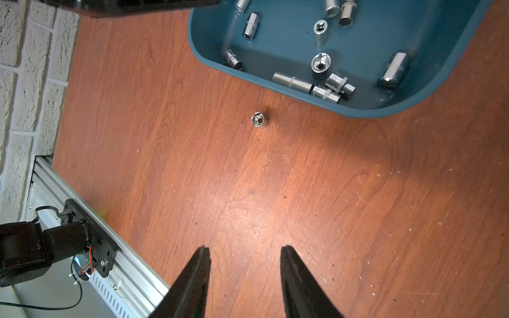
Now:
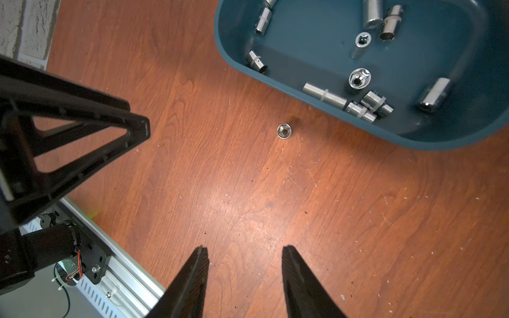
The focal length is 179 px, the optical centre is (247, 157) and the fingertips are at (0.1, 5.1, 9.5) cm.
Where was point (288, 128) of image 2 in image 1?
[262, 116]
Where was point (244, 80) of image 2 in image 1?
[225, 78]
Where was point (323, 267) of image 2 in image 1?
[304, 251]
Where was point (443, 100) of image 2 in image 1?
[401, 74]
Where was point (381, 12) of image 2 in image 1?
[337, 1]
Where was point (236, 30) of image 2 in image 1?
[211, 34]
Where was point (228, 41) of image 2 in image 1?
[202, 44]
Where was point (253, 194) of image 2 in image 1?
[236, 183]
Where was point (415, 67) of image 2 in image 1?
[375, 47]
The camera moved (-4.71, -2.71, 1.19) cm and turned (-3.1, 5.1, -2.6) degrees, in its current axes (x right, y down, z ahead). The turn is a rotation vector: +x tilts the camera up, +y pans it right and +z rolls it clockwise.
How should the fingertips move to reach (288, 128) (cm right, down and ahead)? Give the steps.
In image 1: (262, 116)
Lens distortion: small
Corrected for the turn = (262, 116) rotated by (3.1, -5.1, 2.6) degrees = (248, 106)
Parallax in x = 248 - 288 = -40 px
Pixels from centre = 248 - 247 = 1 px
Depth = (focal length × move right - pixels from centre × move ahead) / parallax = (179 × (-4.71) - 1 × 1.19) / (-40) = (-843.09 - 1.19) / (-40) = -844.28 / (-40) = 21.1 cm
Right of the camera ≈ 4.8 cm
Down from the camera ≈ -3.2 cm
Offset = (right, down, depth) - fingertips = (4.8, -3.2, 21.1) - (0.1, 5.1, 9.5) = (4.7, -8.3, 11.6) cm
Is that point where the fingertips would close? no
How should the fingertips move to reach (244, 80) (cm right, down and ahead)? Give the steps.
In image 1: (225, 78)
Lens distortion: small
Corrected for the turn = (225, 78) rotated by (3.1, -5.1, 2.6) degrees = (212, 64)
Parallax in x = 212 - 244 = -32 px
Pixels from centre = 212 - 247 = -35 px
Depth = (focal length × move right - pixels from centre × move ahead) / parallax = (179 × (-4.71) - (-35) × 1.19) / (-32) = (-843.09 - (-41.65)) / (-32) = -801.44 / (-32) = 25.0 cm
Right of the camera ≈ -0.5 cm
Down from the camera ≈ -10.1 cm
Offset = (right, down, depth) - fingertips = (-0.5, -10.1, 25.0) - (0.1, 5.1, 9.5) = (-0.6, -15.2, 15.5) cm
Is that point where the fingertips would close? no
